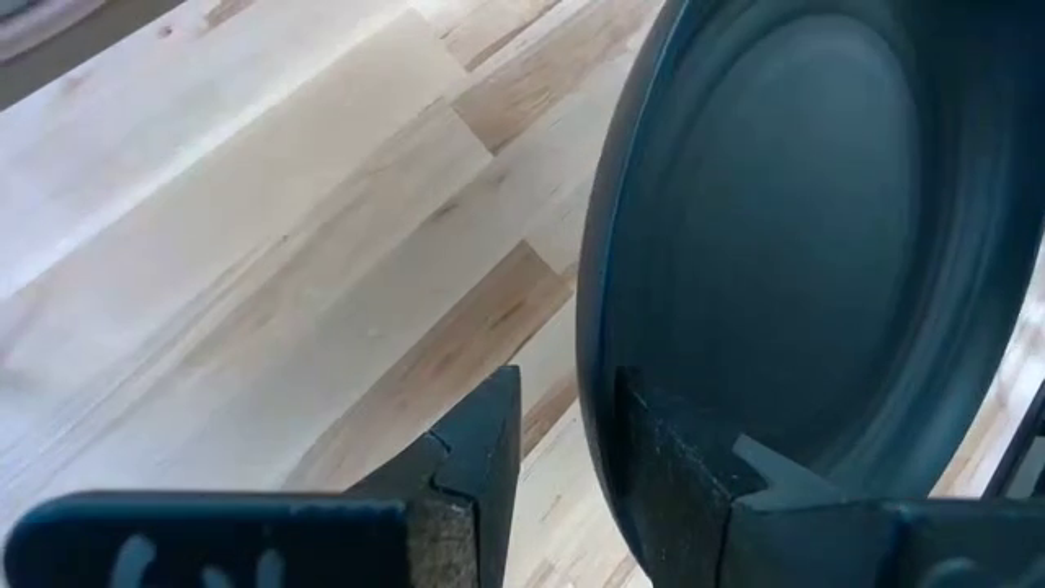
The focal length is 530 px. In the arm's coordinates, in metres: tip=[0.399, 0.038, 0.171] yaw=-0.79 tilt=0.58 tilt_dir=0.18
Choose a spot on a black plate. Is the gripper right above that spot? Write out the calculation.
Black plate: at (813, 231)
Where the gripper would land: (429, 373)
Offset right in the image ≈ 0.090 m
Offset up in the image ≈ 0.045 m
Image right, in the arm's axes = (cos(yaw), sin(yaw)) = (cos(-0.79), sin(-0.79)) = (0.704, -0.710)
Image up, in the arm's axes = (-sin(yaw), cos(yaw)) = (0.710, 0.704)
Move = offset right × image right + offset up × image up = 0.090 × (0.704, -0.710) + 0.045 × (0.710, 0.704) = (0.095, -0.032) m
Goal = tip + move = (0.399, 0.038) + (0.095, -0.032) = (0.494, 0.006) m
Distance to move = √(0.095² + (-0.032)²) = 0.100 m
Lined up (within 0.02 m)? 0.100 ≥ 0.02, so no
